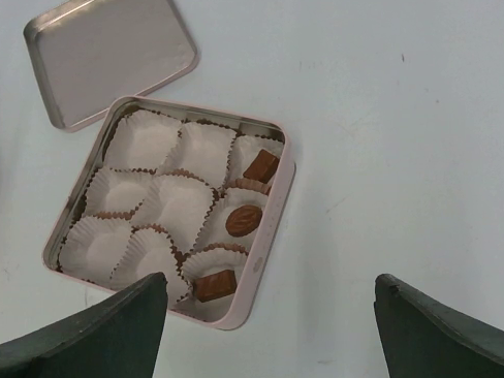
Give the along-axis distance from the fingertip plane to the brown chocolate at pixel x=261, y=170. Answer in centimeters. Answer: For the fingertips to be even with the brown chocolate at pixel x=261, y=170, the arm must advance 20.0 centimeters.
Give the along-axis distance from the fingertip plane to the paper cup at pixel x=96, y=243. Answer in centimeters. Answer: For the fingertips to be even with the paper cup at pixel x=96, y=243, the arm must advance 16.2 centimeters.
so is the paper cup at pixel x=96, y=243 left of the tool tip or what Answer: Yes
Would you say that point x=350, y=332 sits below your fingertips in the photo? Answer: Yes.
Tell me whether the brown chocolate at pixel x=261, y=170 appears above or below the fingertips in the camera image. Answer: In the camera image, the brown chocolate at pixel x=261, y=170 is above the fingertips.
